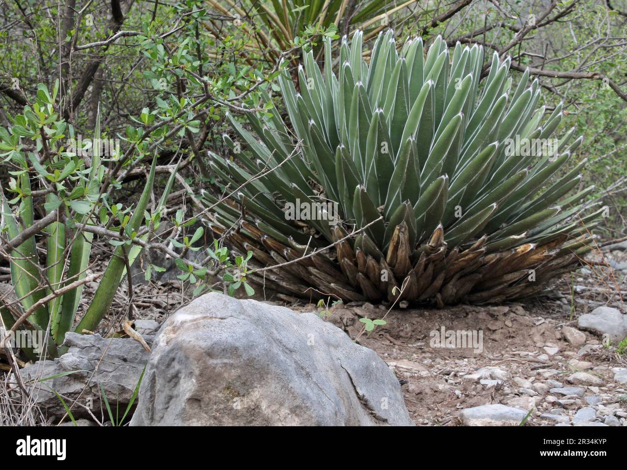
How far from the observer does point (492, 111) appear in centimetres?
348

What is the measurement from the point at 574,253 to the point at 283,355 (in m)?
2.59

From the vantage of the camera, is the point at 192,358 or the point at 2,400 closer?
the point at 192,358

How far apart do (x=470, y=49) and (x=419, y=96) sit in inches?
42.1

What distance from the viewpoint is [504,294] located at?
389cm

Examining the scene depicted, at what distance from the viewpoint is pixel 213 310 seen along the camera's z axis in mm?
1965

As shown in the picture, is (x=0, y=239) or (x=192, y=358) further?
(x=0, y=239)

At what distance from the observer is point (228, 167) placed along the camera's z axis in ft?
12.7

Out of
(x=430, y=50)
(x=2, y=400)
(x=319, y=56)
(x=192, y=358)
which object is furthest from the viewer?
(x=319, y=56)

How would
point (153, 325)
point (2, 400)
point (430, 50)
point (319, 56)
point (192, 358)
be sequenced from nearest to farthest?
1. point (192, 358)
2. point (2, 400)
3. point (153, 325)
4. point (430, 50)
5. point (319, 56)

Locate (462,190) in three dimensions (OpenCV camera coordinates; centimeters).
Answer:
(84, -25, 347)

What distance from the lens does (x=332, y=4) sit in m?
5.67

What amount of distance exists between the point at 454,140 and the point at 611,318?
4.69ft

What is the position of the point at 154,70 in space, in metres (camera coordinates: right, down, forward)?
(-0.85, -0.88, 3.28)

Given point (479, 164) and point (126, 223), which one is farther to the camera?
point (479, 164)

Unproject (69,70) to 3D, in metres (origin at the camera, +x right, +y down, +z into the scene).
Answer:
(-1.47, -0.99, 3.66)

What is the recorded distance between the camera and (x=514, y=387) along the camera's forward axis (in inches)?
113

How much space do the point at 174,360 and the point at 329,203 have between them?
207 centimetres

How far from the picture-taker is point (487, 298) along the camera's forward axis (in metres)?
3.85

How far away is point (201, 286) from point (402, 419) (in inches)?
40.1

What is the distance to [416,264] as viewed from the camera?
137 inches

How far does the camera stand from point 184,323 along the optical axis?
191cm

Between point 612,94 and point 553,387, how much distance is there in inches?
172
